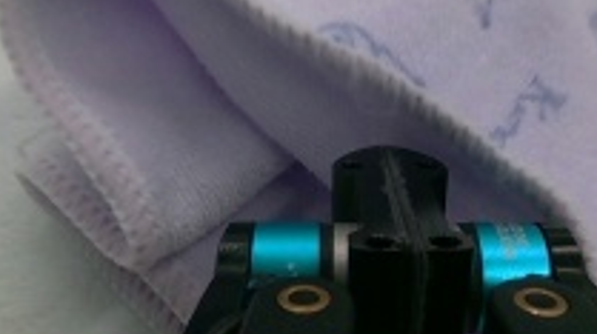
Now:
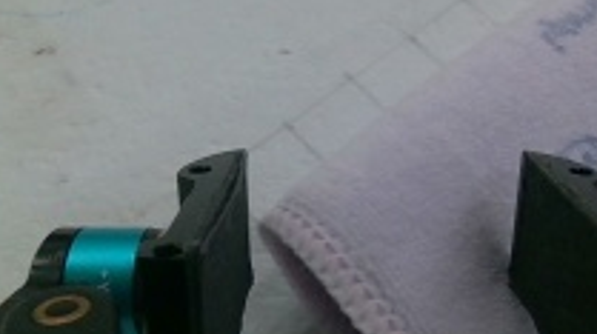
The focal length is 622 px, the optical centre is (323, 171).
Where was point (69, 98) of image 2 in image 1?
out of view
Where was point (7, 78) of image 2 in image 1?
out of view
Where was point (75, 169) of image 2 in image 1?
out of view
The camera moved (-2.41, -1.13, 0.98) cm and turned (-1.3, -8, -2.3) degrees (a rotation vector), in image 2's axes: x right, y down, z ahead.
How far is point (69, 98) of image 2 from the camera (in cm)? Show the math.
In image 1: out of view, so can't triangulate
Depth by eye ≈ 14.0 cm
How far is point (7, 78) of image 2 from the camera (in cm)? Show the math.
In image 1: out of view, so can't triangulate
Depth by eye ≈ 14.2 cm
